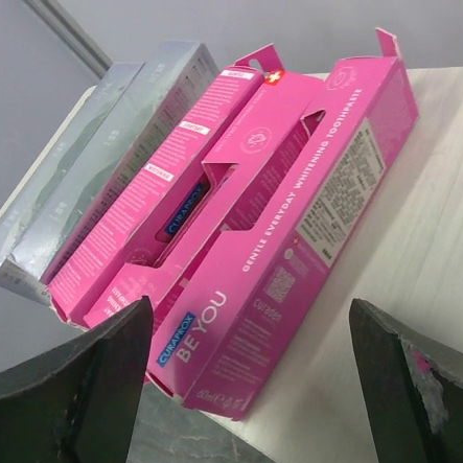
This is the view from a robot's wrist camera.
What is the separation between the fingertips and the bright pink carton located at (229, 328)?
Close to 1.1 cm.
